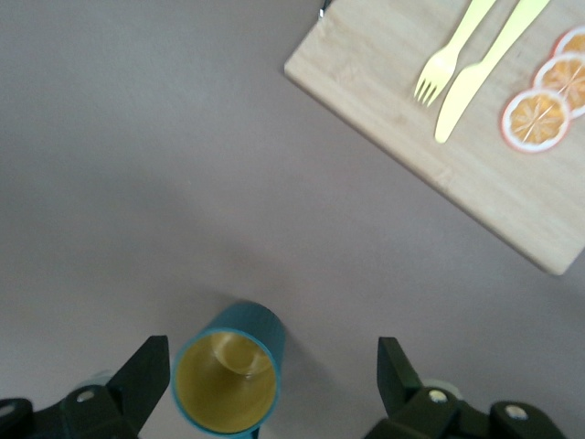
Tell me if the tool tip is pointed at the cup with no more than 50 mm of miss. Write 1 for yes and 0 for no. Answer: 0
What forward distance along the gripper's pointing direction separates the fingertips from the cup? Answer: Around 177 mm.
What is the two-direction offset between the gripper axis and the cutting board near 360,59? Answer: Right 72 mm, up 202 mm.
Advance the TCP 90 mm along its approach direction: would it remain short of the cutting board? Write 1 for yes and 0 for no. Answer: 1
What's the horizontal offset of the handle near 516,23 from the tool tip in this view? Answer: Right 215 mm.
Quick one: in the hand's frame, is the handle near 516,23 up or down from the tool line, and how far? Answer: Up 232 mm.
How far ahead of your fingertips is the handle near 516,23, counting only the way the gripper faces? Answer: Around 183 mm.
